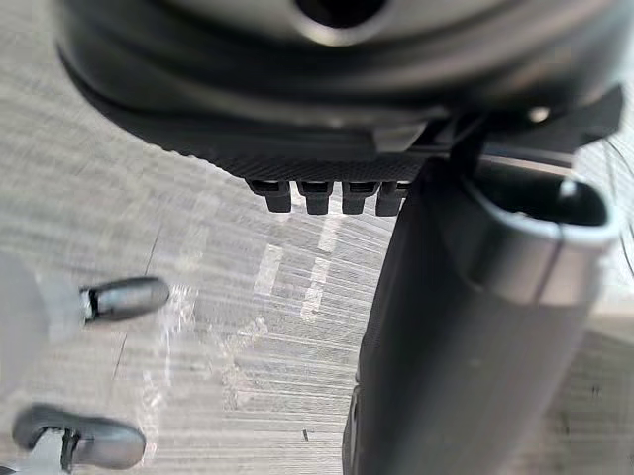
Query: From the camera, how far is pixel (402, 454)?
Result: It's roughly 63mm from the lens.
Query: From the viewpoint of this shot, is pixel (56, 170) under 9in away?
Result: no
